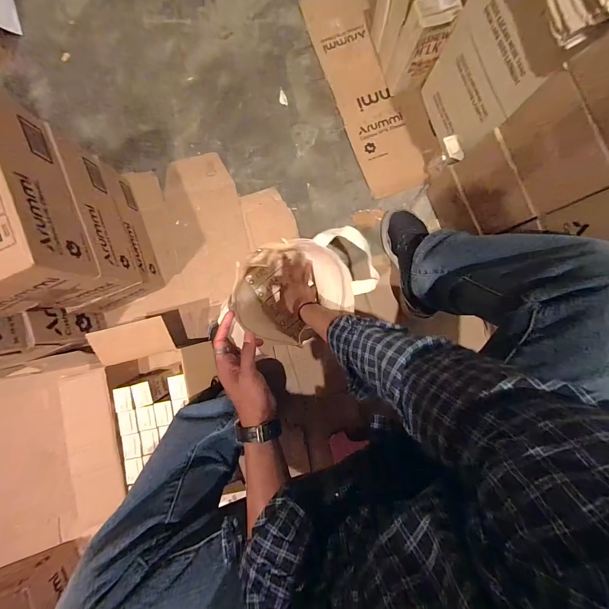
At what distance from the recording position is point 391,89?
0.712 meters

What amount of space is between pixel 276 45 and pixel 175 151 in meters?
0.375

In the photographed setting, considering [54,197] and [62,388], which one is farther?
[62,388]

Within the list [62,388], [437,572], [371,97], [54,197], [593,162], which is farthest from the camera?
[371,97]

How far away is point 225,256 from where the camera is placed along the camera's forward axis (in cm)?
74.1

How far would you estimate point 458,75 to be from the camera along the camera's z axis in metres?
0.590

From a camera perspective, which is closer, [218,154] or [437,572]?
[437,572]

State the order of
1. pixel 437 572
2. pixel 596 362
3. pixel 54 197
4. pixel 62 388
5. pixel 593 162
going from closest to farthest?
pixel 437 572 < pixel 596 362 < pixel 593 162 < pixel 54 197 < pixel 62 388

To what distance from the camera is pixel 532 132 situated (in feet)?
1.422

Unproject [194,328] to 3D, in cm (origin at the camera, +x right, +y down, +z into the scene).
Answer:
(-27.4, 5.6, 72.5)

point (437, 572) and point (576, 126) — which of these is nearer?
point (437, 572)

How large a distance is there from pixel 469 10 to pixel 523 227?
0.400m

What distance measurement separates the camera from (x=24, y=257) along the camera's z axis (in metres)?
0.361

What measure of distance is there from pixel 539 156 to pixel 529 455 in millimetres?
444

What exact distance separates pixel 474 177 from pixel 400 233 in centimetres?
18.2

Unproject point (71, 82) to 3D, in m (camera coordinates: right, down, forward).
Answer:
(-0.618, -0.589, 0.733)

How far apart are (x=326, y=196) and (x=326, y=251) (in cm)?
24.6

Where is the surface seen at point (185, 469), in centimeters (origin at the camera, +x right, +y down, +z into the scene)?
(-18.1, 24.5, 45.4)

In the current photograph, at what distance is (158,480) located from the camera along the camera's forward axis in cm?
43.6

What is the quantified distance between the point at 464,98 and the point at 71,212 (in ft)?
2.529

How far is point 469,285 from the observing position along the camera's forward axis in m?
0.462

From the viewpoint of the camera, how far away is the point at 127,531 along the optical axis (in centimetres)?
36.2

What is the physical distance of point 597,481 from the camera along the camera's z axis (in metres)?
0.163
